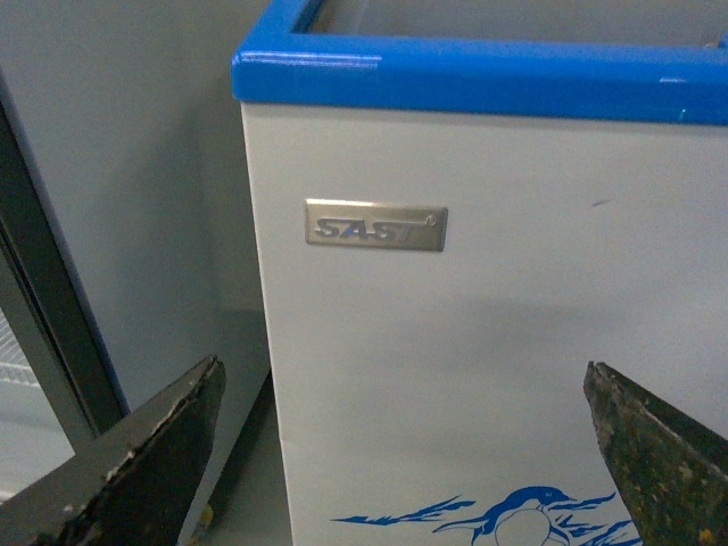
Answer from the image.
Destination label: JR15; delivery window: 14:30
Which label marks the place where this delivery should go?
The delivery should go to the place labelled JR15.
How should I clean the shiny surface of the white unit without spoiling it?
Wipe gently with a soft cloth
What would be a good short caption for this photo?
Gripper facing a blue-rimmed white unit
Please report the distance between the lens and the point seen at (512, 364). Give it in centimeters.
26.9 centimeters
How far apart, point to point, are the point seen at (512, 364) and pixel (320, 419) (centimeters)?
13.3 centimeters
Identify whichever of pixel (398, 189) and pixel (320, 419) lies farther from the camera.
Pixel (320, 419)
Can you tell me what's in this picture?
A white, box-shaped unit with a glossy blue rim, a metal badge and a blue decorative design stands beside a grey surface, with two dark gripper fingers reaching in from the sides.
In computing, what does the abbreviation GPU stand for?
Graphics processing unit
